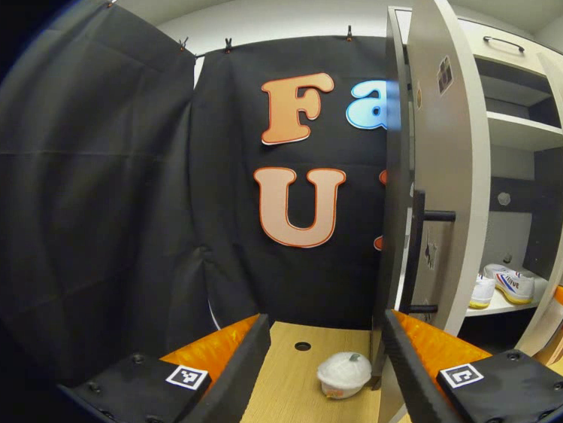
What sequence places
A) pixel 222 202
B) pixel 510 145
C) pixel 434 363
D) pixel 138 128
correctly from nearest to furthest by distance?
pixel 434 363 < pixel 510 145 < pixel 138 128 < pixel 222 202

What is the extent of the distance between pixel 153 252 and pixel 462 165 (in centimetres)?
86.1

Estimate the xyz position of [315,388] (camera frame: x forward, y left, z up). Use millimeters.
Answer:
(510, -64, -578)

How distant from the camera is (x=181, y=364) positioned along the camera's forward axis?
0.265 feet

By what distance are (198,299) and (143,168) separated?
0.581 meters

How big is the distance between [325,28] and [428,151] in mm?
1081

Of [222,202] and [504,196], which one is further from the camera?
[222,202]

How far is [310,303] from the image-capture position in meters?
0.893

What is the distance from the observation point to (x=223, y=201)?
937mm

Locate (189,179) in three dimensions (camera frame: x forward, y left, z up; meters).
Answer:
(0.898, 0.370, 0.139)

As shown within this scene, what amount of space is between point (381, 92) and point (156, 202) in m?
0.930

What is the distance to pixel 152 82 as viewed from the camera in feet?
2.321

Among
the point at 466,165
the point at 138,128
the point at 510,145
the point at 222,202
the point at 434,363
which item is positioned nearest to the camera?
the point at 434,363

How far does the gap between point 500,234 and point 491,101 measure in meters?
0.522

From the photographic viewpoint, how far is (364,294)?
82.4 centimetres

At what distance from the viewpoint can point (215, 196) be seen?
92.7 cm

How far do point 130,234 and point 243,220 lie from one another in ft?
1.438

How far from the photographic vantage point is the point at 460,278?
0.448ft

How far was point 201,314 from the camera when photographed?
86.7 centimetres

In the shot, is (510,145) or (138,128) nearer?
(510,145)

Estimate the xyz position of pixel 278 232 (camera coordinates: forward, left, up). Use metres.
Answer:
(0.891, 0.012, -0.090)

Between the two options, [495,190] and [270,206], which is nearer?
[495,190]

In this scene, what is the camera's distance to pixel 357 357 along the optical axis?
1.437ft
